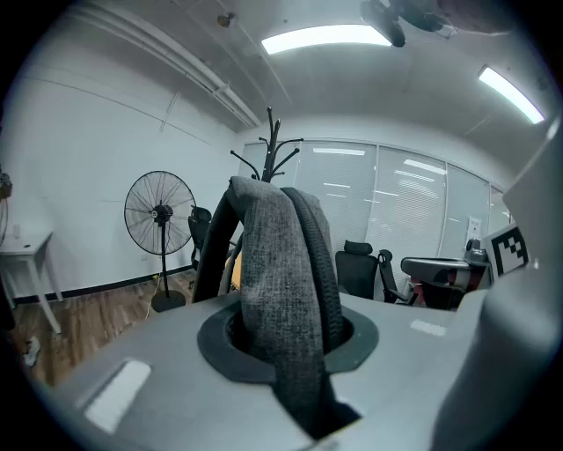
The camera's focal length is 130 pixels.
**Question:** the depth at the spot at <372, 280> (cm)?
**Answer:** 121.6

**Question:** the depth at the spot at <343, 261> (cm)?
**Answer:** 130.7

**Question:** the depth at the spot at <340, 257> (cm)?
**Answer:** 132.5

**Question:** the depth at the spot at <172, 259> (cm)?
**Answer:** 161.7

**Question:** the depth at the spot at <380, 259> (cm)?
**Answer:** 133.9

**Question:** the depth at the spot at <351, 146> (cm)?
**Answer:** 152.7

